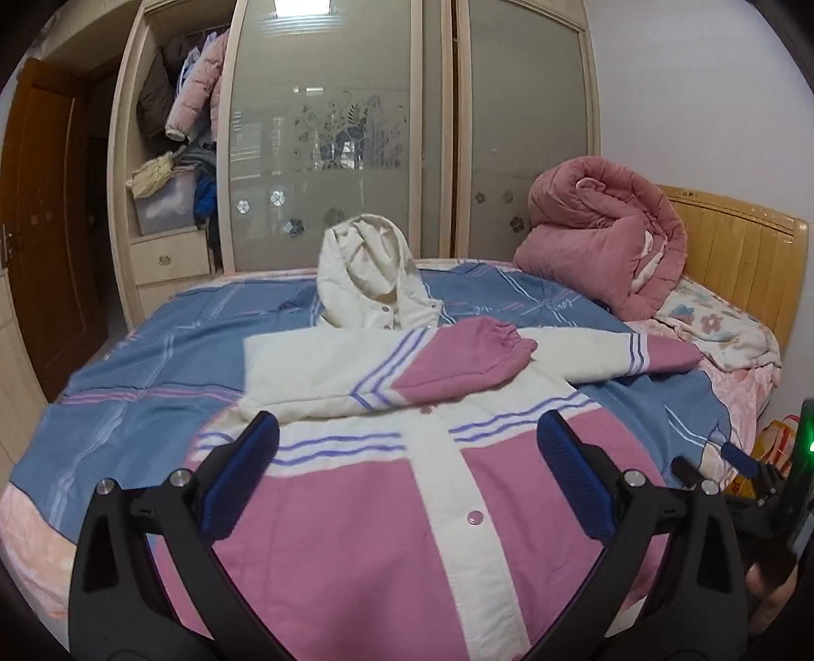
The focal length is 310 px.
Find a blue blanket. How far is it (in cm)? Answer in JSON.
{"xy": [153, 366], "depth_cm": 43.2}
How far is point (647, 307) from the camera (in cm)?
75.6
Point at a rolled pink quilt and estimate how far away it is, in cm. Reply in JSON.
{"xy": [606, 244], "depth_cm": 80.2}
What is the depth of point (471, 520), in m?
0.239
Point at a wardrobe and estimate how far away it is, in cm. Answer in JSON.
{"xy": [336, 132], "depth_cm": 102.0}
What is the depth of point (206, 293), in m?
0.848
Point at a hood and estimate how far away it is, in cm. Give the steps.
Pixel: (372, 280)
Edges: (317, 271), (417, 271)
Size in the image = 417 − 317 = 100 px
Physical size ≈ 20.9 cm
Depth = focal length × physical size / size in the image = 310 × 20.9 / 100 = 64.8 cm
